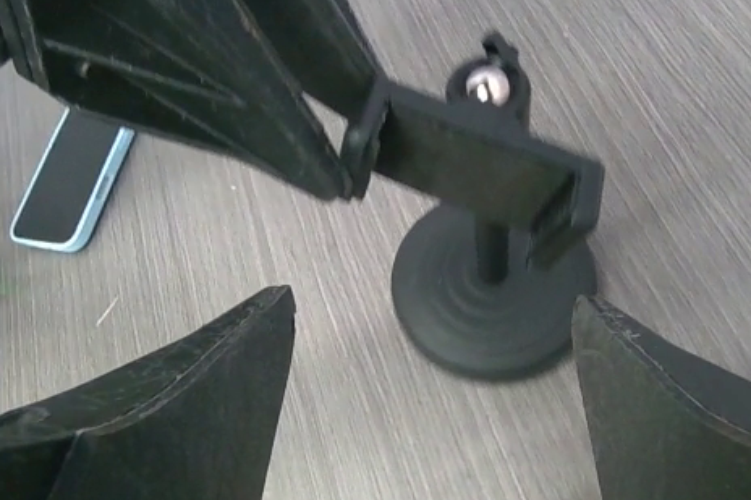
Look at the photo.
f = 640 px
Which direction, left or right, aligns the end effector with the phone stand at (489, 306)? right
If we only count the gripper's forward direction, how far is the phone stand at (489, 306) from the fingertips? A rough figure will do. about 11 cm
